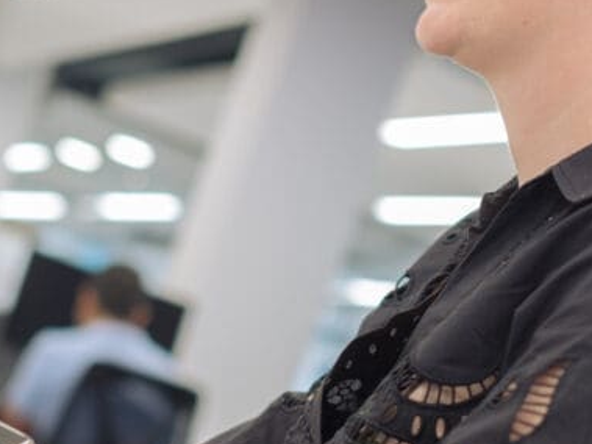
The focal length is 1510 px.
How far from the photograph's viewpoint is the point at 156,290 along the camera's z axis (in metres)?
7.78

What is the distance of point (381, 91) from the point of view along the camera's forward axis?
771 cm

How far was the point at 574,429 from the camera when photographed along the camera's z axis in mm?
876

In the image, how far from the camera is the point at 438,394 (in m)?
1.06

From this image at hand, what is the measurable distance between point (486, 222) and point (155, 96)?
10.1 m

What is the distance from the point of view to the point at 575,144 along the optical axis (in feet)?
4.21

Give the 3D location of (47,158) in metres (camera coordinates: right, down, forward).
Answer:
(-2.44, -0.62, 14.76)

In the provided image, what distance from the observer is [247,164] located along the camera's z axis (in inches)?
290

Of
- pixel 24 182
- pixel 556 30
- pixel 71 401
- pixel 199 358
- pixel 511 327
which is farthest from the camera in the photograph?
pixel 24 182

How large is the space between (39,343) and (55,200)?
38.7 ft

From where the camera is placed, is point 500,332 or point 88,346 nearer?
point 500,332

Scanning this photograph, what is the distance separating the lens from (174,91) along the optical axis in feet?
35.7

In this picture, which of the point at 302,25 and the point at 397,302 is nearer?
the point at 397,302

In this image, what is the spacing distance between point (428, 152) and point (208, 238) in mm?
3606

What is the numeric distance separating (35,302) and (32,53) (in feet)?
19.3

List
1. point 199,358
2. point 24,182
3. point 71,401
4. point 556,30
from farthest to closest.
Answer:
point 24,182 > point 199,358 > point 71,401 > point 556,30

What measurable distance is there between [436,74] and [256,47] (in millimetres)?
1409

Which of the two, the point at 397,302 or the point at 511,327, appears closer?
the point at 511,327

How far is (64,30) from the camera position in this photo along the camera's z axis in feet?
34.6

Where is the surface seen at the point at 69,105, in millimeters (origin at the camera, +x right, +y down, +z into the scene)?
(-1854, -953, 12301)

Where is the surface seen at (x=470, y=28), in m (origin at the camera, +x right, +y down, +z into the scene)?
(0.15, -0.17, 1.32)

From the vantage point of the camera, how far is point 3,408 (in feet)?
18.7

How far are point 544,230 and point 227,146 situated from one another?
6522 millimetres
